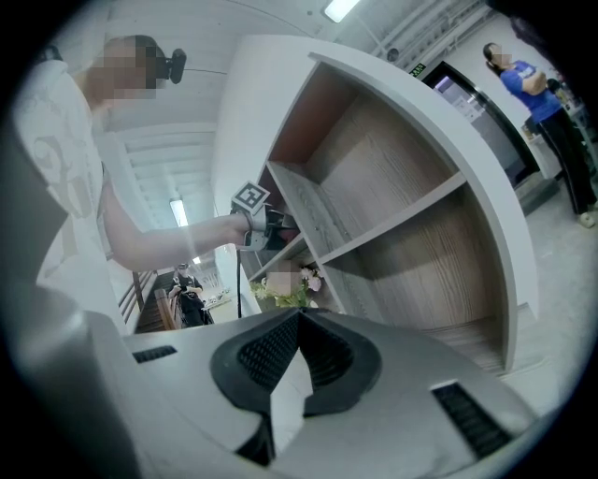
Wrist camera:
Say the depth of the shelf seen at <394, 219>. Round it. Tell me briefly.
It's roughly 15 centimetres from the lens.
the depth at the spot at pixel <306, 195>? Round it. Tell me briefly.
Maybe 34 centimetres.
At what distance from the camera does the spot at pixel <197, 130> appear? Round it. Tell me briefly.
I'd estimate 114 centimetres.
What's the distance from my viewpoint to the spot at pixel <313, 111>? Round it. Tell me briefly.
Around 24 centimetres.
What's the camera's distance to the spot at pixel <286, 302>? Round it. Tell me briefly.
Around 51 centimetres.
If I'm looking through this camera, how far away is the spot at pixel <360, 183>? Round it. Tell me briefly.
30 centimetres or so.
How much depth separates the spot at pixel <301, 252> from the spot at pixel <201, 190>? Round it. Tell me briefly.
My estimate is 161 centimetres.
